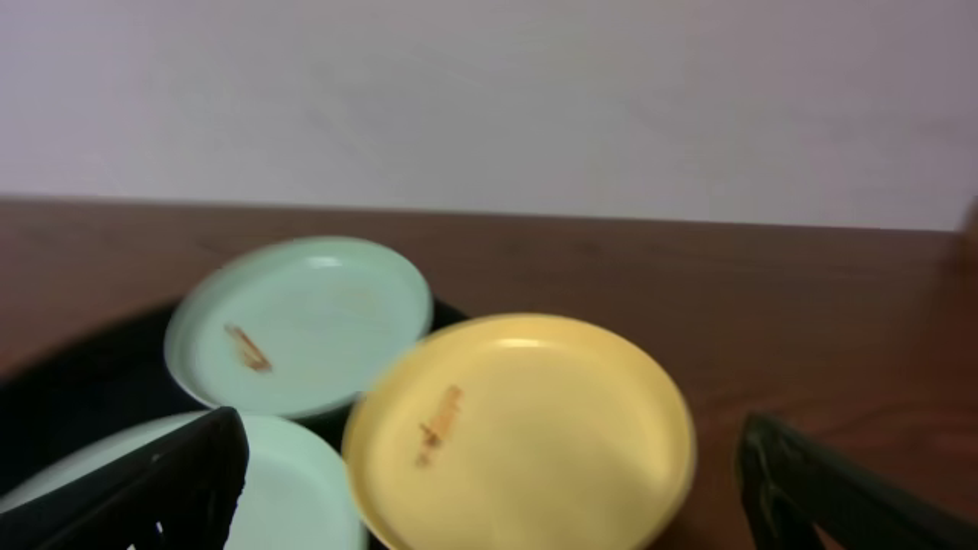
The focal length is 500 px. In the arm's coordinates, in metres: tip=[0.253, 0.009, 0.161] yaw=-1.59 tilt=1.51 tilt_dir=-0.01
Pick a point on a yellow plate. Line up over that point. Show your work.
Yellow plate: pixel (520, 428)
Going straight down, the gripper lands: below the picture
Error right in the picture ~ 0.015 m
Error up in the picture ~ 0.150 m
Picture right, in the arm's axes = (cos(yaw), sin(yaw)) = (cos(-1.59), sin(-1.59)) = (-0.019, -1.000)
Picture up, in the arm's axes = (-sin(yaw), cos(yaw)) = (1.000, -0.019)
Move = error right * picture right + error up * picture up = 0.015 * (-0.019, -1.000) + 0.150 * (1.000, -0.019) = (0.150, -0.018) m
New position = tip + move = (0.253, 0.009) + (0.150, -0.018) = (0.403, -0.009) m
Distance to move = sqrt(0.150**2 + (-0.018)**2) = 0.151 m
Lined up already (within 0.02 m)? 0.151 >= 0.02, so no
